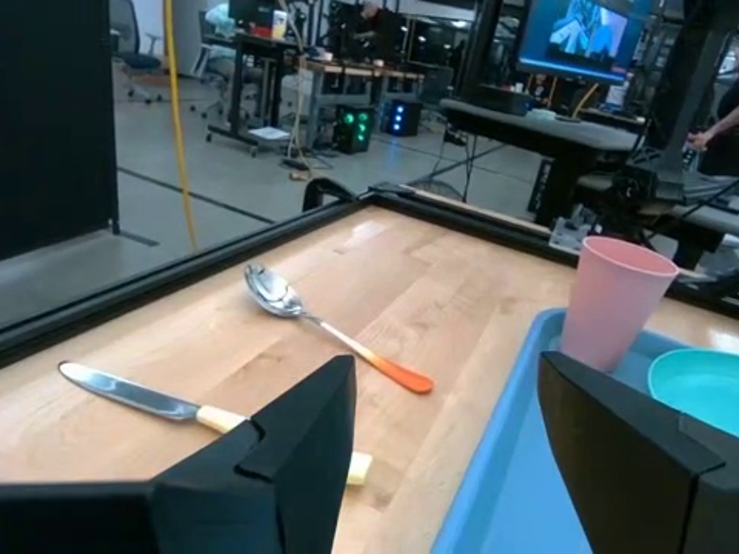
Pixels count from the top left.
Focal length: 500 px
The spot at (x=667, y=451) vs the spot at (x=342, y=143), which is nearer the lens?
The spot at (x=667, y=451)
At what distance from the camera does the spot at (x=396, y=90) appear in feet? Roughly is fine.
Approximately 15 feet
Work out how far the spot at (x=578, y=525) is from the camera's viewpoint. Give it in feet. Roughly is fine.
Approximately 1 foot
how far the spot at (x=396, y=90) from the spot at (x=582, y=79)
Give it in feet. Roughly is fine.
Approximately 12 feet
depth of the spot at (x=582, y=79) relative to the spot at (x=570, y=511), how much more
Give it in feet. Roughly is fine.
Approximately 3 feet
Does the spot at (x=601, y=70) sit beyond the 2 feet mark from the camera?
Yes
